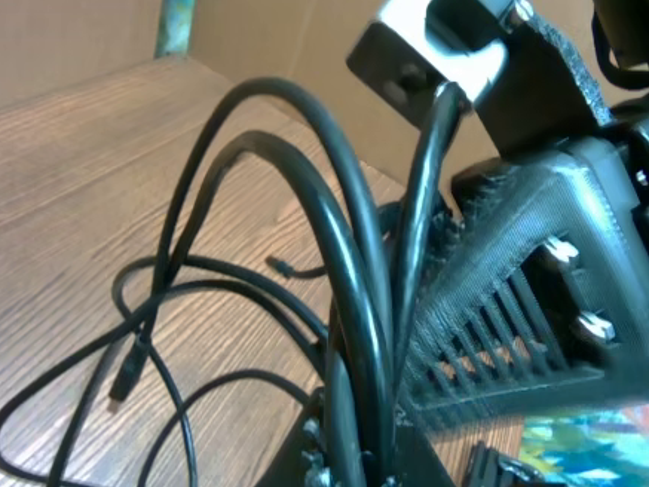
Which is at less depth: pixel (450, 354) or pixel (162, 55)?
pixel (450, 354)

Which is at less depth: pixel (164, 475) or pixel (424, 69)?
pixel (424, 69)

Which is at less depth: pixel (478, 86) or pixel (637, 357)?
pixel (637, 357)

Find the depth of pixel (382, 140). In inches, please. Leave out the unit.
33.1

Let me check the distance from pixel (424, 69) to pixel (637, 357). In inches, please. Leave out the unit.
3.9

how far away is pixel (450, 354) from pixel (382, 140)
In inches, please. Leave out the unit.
29.7

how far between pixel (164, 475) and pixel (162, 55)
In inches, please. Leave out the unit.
28.8

